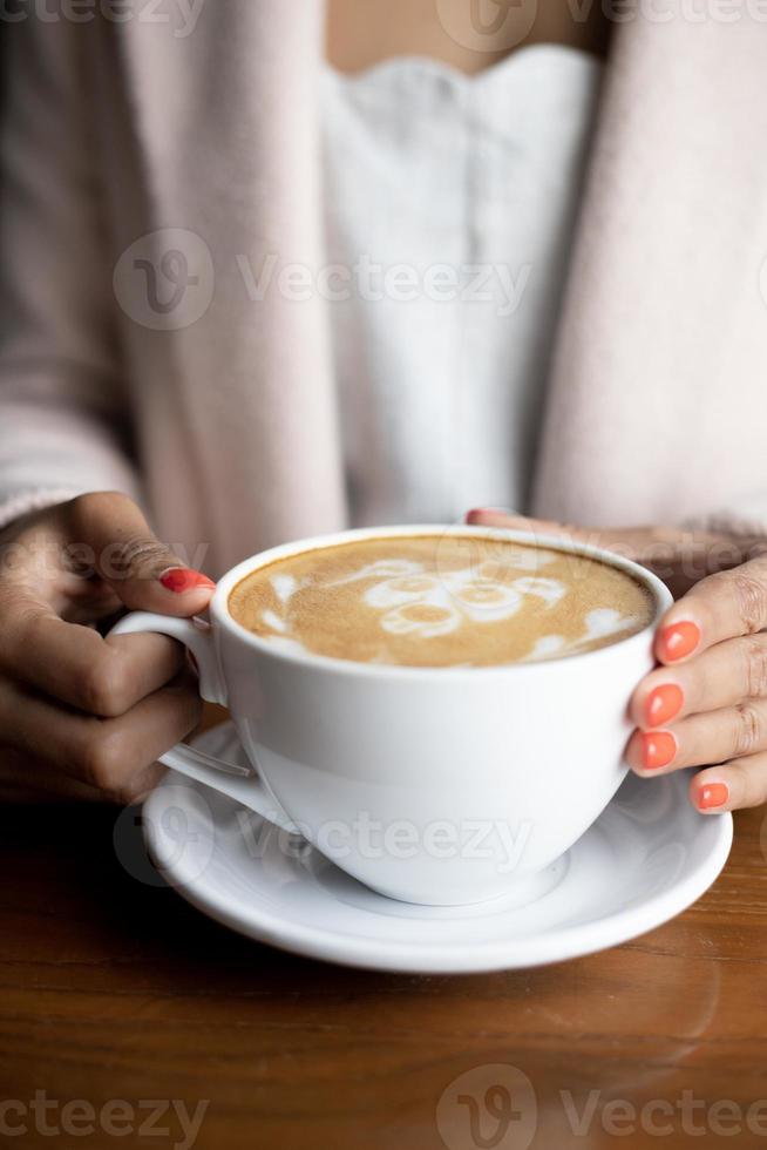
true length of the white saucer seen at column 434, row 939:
14.3 cm
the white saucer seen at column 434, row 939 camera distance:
38.6 cm
